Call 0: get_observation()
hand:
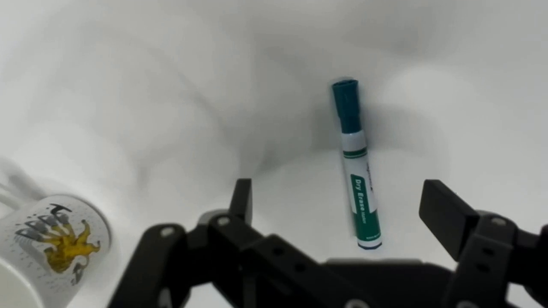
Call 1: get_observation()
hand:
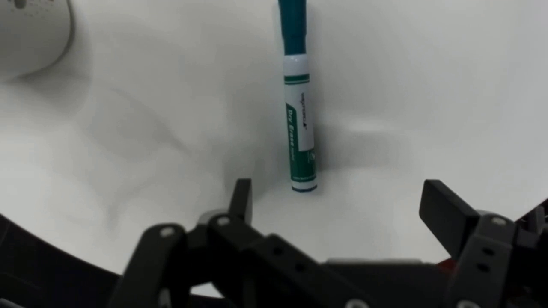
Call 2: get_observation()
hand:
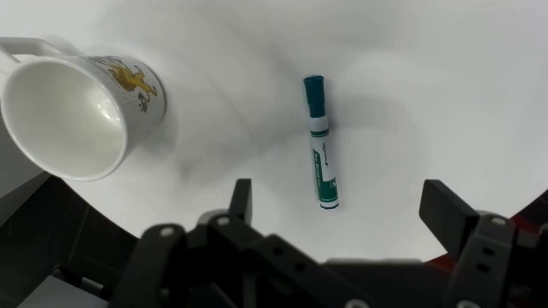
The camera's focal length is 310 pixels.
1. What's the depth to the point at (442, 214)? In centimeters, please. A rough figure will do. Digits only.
14
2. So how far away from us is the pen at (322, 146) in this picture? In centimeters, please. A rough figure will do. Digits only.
29
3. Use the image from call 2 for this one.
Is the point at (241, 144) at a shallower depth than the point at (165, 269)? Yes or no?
No.
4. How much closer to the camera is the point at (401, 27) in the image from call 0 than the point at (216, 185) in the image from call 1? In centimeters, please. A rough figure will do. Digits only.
4
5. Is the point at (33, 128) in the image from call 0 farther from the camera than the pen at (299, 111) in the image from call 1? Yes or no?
Yes.
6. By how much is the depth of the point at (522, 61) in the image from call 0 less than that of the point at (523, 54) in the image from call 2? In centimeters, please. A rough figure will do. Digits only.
5
